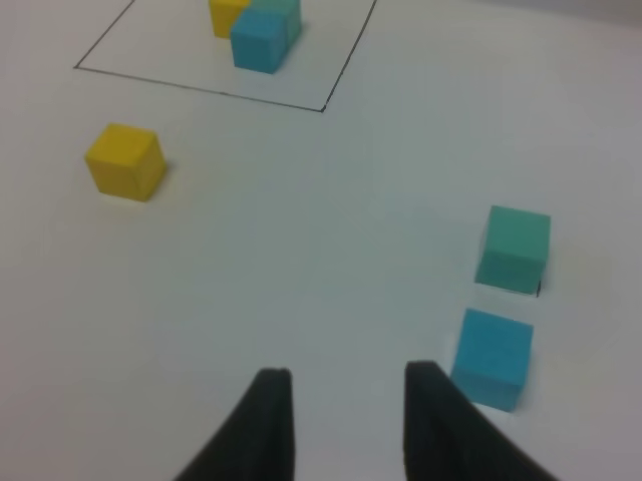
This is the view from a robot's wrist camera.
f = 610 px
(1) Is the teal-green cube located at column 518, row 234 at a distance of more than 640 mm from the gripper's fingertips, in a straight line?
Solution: No.
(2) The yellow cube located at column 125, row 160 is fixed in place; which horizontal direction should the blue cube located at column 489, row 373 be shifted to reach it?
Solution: left
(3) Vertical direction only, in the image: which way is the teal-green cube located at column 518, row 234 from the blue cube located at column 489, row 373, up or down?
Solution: up
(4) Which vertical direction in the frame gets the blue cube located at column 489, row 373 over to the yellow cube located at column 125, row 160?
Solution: up
